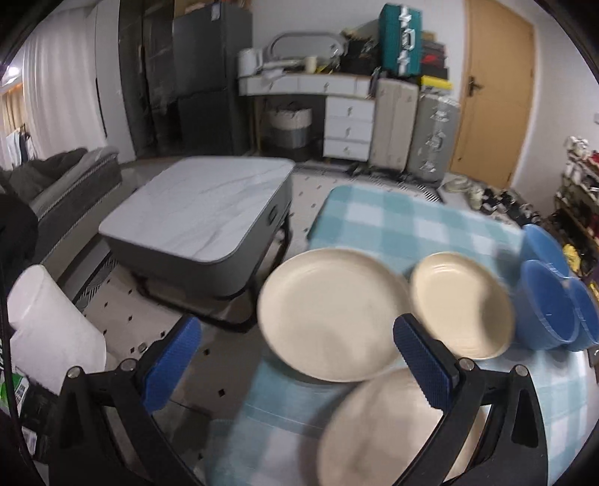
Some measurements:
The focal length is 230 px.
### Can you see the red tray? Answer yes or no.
no

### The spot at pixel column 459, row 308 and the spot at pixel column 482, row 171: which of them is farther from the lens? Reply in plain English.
The spot at pixel column 482, row 171, I'd say.

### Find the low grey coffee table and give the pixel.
column 198, row 209

